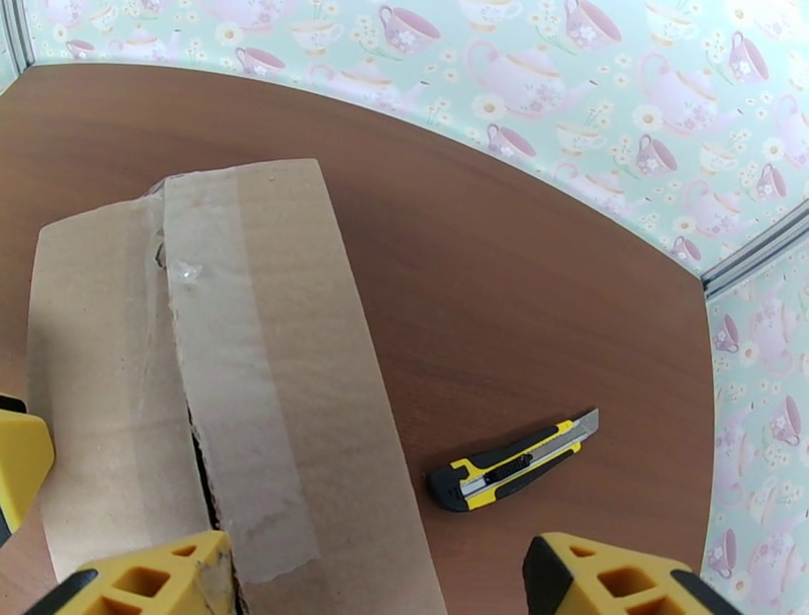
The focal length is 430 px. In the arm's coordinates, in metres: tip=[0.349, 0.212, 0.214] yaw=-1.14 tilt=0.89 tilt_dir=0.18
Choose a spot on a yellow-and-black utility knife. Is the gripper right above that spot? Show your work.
Yellow-and-black utility knife: at (481, 478)
Going straight down, the gripper lands at: (361, 536)
Gap right in the image ~ 0.121 m
Gap up in the image ~ 0.026 m
Image right, in the arm's axes = (cos(yaw), sin(yaw)) = (cos(-1.14), sin(-1.14)) = (0.418, -0.909)
Image up, in the arm's axes = (-sin(yaw), cos(yaw)) = (0.909, 0.418)
Move = gap right * image right + gap up * image up = 0.121 * (0.418, -0.909) + 0.026 * (0.909, 0.418) = (0.074, -0.099) m
New position = tip + move = (0.349, 0.212) + (0.074, -0.099) = (0.423, 0.113) m
Length of the move = sqrt(0.074**2 + (-0.099)**2) = 0.124 m
Lined up (within 0.02 m)? 0.124 >= 0.02, so no
